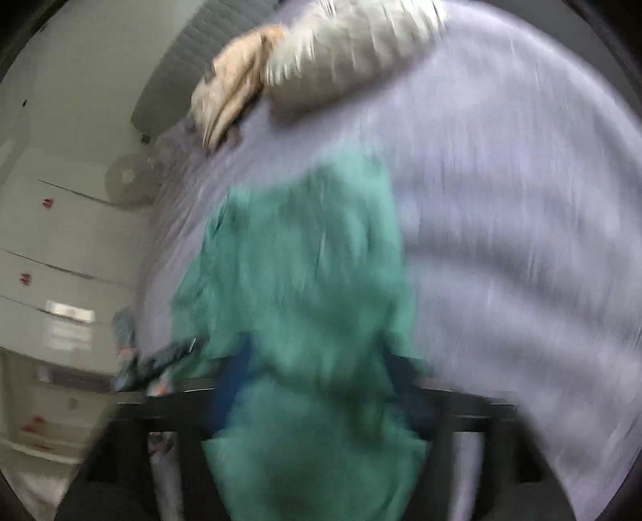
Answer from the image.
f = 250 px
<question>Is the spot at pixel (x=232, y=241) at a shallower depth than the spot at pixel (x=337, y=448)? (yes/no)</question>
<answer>no</answer>
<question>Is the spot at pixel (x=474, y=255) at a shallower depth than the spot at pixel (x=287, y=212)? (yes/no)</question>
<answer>yes</answer>
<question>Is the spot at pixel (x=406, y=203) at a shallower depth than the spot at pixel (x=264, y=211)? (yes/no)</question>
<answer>yes</answer>
